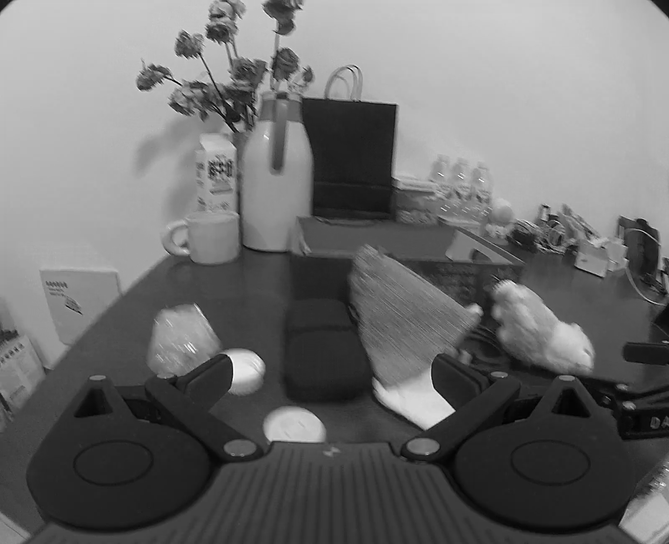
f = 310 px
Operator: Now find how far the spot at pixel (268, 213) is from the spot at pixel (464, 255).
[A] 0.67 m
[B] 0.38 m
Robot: B
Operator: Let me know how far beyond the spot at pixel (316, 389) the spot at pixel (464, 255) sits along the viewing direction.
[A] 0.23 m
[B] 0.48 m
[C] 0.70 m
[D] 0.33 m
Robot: D
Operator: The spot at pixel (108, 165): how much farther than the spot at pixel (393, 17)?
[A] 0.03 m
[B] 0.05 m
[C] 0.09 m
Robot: C
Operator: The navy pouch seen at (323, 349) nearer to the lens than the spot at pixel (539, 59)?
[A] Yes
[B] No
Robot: A
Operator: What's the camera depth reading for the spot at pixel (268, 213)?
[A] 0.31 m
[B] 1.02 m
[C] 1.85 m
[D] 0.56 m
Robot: D
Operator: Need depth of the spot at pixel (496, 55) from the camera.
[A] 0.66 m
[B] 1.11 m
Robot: A
